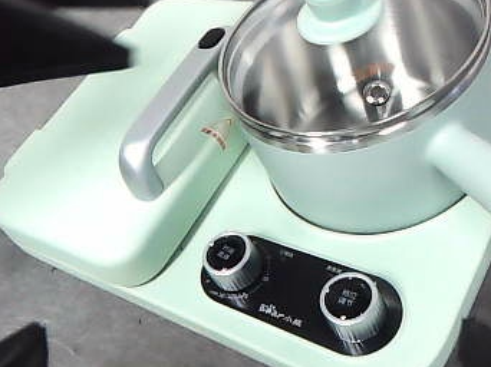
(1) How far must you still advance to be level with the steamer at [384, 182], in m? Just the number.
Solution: 0.22
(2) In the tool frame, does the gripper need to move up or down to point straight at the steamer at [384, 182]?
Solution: down
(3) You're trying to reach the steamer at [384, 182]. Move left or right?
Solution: right
